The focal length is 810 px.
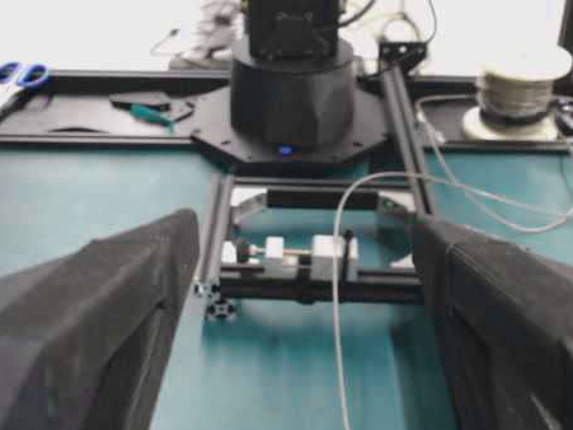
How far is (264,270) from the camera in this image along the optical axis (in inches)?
22.97

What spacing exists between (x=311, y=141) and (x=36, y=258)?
27.7 centimetres

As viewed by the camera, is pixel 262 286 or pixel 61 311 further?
pixel 262 286

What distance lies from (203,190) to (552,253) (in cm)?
31.1

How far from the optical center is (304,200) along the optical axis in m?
0.699

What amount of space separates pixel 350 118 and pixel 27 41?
51.6 cm

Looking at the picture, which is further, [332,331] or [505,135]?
[505,135]

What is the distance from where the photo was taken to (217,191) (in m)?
0.684

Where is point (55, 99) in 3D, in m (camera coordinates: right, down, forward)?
(-0.265, -0.132, 0.924)

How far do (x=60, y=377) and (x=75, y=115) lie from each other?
826 millimetres

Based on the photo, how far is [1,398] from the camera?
0.093m

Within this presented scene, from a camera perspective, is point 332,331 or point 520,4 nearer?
point 332,331

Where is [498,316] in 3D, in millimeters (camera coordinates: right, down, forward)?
(30, 14, 113)

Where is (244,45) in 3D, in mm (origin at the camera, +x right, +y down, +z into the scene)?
(-41, -166, 787)

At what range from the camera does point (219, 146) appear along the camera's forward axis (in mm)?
775

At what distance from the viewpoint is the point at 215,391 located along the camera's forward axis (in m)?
0.528

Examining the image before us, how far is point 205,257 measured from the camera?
0.602 m

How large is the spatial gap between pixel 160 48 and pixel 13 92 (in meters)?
0.230

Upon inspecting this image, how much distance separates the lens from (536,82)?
0.816m

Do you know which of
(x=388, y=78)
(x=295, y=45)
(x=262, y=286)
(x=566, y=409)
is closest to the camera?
(x=566, y=409)

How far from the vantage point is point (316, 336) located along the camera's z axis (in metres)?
0.576

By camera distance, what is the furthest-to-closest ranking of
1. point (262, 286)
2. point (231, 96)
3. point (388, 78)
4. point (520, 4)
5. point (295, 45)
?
point (520, 4)
point (388, 78)
point (231, 96)
point (295, 45)
point (262, 286)

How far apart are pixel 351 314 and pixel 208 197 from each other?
16.3cm
